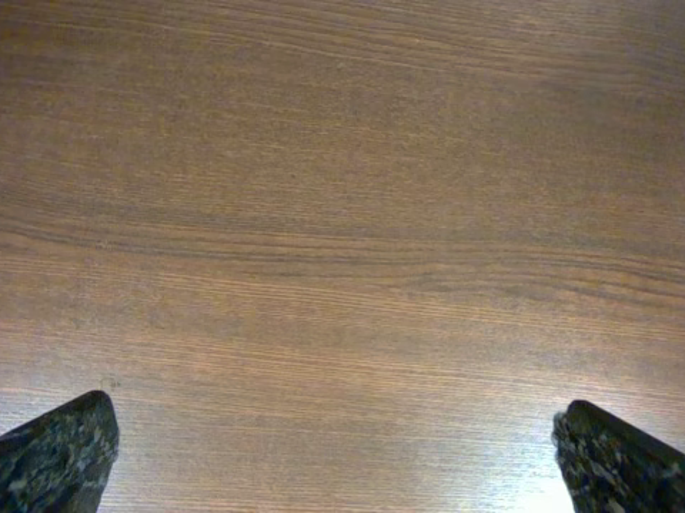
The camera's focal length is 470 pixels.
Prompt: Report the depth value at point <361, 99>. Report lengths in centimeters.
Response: 35.5

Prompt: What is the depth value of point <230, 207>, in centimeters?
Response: 34.7

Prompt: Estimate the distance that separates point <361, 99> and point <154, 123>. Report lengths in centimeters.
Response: 15.7

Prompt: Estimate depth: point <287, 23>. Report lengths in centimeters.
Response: 35.6

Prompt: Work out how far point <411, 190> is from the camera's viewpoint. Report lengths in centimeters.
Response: 35.2

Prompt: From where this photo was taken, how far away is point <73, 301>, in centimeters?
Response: 33.8

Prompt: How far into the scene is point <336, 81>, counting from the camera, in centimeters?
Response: 35.5

